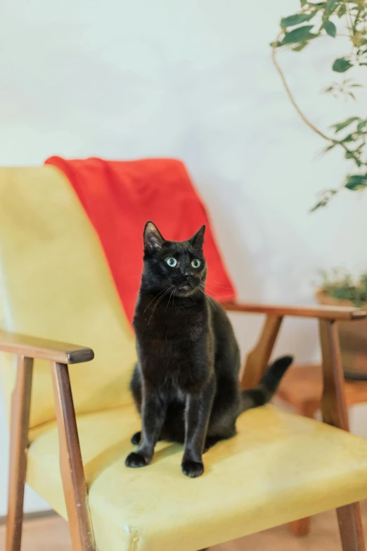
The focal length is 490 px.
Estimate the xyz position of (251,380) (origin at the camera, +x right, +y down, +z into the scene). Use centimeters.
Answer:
(18, 27, 128)

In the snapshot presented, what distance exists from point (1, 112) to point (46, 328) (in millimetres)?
649

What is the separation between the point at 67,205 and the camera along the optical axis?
4.06ft

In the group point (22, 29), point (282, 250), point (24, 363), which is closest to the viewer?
point (24, 363)

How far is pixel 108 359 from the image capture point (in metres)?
1.18

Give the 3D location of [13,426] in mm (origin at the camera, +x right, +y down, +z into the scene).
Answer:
(-339, 301, 980)

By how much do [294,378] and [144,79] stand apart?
102cm

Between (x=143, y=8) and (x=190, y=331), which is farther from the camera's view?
(x=143, y=8)

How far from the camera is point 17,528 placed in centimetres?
99

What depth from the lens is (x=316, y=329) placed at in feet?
5.87

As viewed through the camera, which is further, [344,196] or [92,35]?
[344,196]

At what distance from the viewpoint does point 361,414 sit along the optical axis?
1.80 m

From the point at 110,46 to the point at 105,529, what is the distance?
129 cm

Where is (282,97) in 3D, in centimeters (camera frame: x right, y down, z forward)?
(34, -61, 167)

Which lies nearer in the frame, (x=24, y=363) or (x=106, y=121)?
(x=24, y=363)

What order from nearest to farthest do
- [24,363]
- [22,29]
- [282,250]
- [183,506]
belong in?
1. [183,506]
2. [24,363]
3. [22,29]
4. [282,250]

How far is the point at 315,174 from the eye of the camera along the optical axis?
5.70 ft

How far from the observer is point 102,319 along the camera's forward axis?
120 cm

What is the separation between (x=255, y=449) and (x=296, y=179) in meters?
1.07

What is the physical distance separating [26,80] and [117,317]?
28.5 inches

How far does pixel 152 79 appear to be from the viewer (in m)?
1.52

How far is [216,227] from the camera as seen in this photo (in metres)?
1.64

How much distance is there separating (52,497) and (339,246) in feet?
4.34
